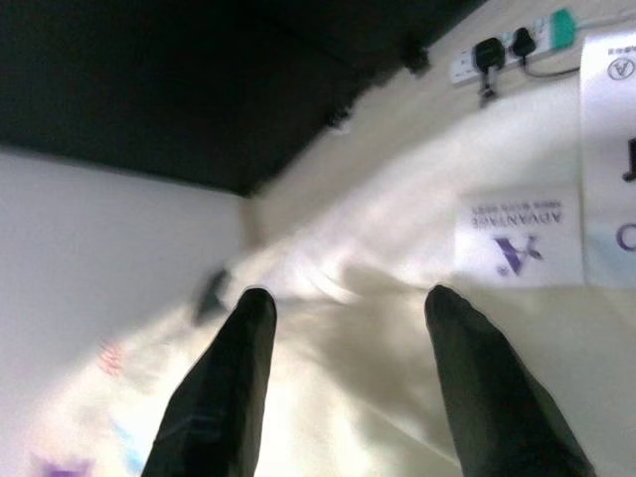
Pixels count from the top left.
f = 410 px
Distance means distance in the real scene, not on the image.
What's the distance between the spot at pixel column 475, row 29 and the spot at pixel column 32, row 165?
Answer:
84.5 centimetres.
The spot at pixel column 77, row 176: more than 30 centimetres from the lens or not? (Y/N)
Answer:
Y.
Quick one: depth of the spot at pixel column 32, row 165?
Answer:
75.0 centimetres.
Report the depth value at the spot at pixel column 162, row 438.
Answer:
6.9 centimetres.
What's the depth to the spot at pixel column 547, row 79?
Answer:
58.6 centimetres.
Length of the straight line joining the spot at pixel column 461, row 22 and the spot at pixel column 77, row 176?
Answer:
77.3 centimetres.
camera to the spot at pixel column 412, row 125 distance pls
Answer:
78.7 centimetres.
